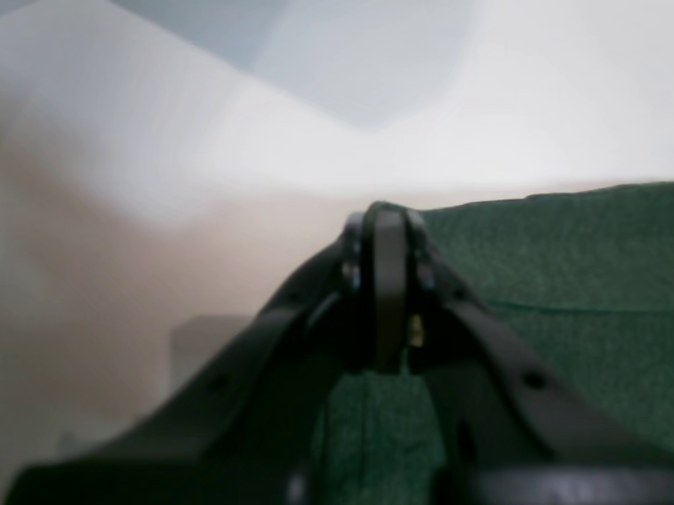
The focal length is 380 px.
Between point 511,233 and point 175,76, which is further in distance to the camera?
point 175,76

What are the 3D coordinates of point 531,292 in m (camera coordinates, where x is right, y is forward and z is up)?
(0.074, 0.138, -0.015)

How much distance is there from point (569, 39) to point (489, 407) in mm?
175

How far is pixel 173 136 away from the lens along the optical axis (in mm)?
189

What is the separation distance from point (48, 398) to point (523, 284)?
0.218 m

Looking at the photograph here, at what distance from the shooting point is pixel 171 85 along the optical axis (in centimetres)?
19.2

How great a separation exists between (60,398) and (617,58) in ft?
0.976

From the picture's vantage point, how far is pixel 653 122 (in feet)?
0.497

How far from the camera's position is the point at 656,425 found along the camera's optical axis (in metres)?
0.128

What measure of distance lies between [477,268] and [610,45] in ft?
0.396

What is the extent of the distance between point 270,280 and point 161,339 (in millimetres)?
58

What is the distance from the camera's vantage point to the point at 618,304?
13.3 cm

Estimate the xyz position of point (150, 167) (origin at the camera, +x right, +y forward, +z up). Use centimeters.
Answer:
(-8.6, 19.0, 4.0)

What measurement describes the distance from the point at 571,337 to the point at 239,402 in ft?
0.422

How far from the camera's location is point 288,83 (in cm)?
18.1

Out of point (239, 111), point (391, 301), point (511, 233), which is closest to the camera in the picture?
point (391, 301)

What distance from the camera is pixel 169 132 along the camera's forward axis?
0.623ft

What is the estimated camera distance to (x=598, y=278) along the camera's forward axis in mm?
135

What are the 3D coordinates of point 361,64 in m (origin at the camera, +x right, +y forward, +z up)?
(0.012, 0.176, 0.087)

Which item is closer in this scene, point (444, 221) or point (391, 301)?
point (391, 301)

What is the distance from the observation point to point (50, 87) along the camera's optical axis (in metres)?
0.203

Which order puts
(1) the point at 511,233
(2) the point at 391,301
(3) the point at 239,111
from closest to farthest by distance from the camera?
1. (2) the point at 391,301
2. (1) the point at 511,233
3. (3) the point at 239,111

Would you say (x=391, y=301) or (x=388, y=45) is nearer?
(x=391, y=301)
